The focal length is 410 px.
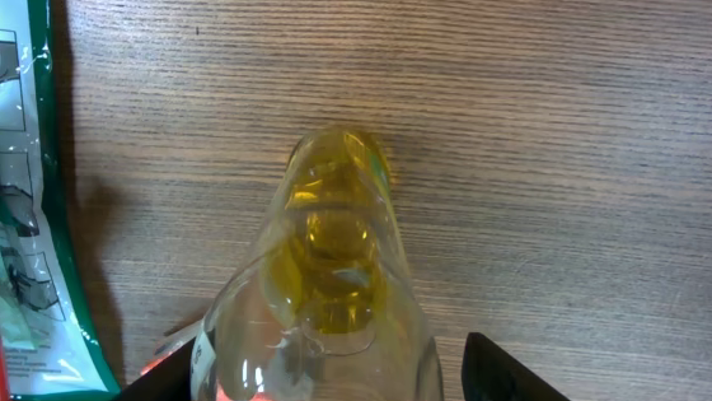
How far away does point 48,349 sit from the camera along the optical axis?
0.676 ft

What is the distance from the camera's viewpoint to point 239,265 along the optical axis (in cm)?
20.6

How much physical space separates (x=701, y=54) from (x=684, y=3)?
2.2 cm

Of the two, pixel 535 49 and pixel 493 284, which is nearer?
pixel 535 49

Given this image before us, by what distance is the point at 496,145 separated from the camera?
184 millimetres

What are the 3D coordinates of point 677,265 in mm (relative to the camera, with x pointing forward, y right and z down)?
(206, 157, 32)

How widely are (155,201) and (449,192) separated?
13.9cm

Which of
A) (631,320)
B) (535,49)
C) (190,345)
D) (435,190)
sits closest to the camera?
(190,345)

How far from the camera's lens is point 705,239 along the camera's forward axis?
201mm

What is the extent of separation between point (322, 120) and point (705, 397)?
262 millimetres

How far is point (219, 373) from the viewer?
7.3 cm

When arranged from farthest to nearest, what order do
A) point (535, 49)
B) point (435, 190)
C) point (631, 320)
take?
point (631, 320) > point (435, 190) > point (535, 49)

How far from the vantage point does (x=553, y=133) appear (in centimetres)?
18.2

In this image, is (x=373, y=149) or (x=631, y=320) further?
(x=631, y=320)

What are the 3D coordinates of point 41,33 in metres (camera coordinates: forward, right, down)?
(0.158, -0.125, -0.066)

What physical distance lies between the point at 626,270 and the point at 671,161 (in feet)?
0.185

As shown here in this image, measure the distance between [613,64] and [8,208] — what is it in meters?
0.263

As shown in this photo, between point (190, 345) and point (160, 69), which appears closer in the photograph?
point (190, 345)

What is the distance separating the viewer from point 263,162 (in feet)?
0.611

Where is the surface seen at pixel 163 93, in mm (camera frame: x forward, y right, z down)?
(175, -83, -46)

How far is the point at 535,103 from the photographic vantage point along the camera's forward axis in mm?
177

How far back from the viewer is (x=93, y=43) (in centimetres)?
16.7

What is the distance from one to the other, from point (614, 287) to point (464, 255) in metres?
0.079
